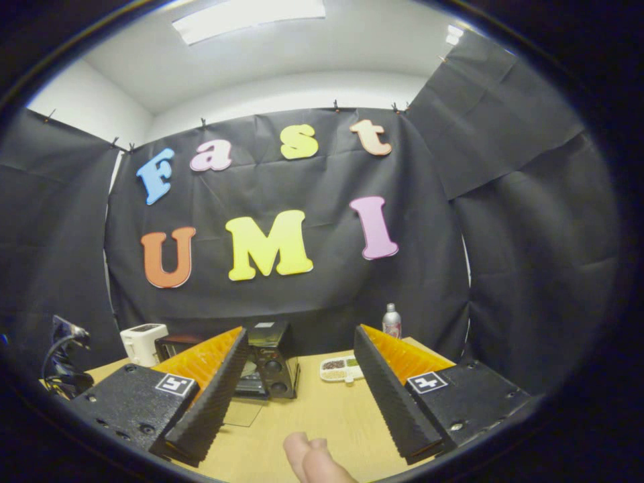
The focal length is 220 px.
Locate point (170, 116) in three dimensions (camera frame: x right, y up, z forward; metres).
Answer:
(-1.297, 1.302, 1.255)

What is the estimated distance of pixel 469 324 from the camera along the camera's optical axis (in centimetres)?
79.7

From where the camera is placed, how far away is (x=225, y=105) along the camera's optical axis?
4.082 ft

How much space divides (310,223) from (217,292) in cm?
52.3

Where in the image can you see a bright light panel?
[248,19]

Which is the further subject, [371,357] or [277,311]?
[277,311]

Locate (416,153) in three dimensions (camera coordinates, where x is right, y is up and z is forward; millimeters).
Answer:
(512, 521, 986)

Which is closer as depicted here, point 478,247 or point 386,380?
point 386,380

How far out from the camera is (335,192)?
927 millimetres

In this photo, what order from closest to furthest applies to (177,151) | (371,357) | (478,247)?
(371,357) → (478,247) → (177,151)

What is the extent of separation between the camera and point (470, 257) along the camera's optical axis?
81.1 cm

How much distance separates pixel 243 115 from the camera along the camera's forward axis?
114.5 centimetres

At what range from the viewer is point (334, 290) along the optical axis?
0.84 metres

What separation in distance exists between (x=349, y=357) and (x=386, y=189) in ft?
2.60

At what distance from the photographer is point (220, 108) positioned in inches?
48.72

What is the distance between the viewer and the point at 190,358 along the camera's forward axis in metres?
0.09

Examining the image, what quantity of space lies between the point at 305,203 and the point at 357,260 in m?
0.35

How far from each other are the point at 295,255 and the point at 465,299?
83.6cm
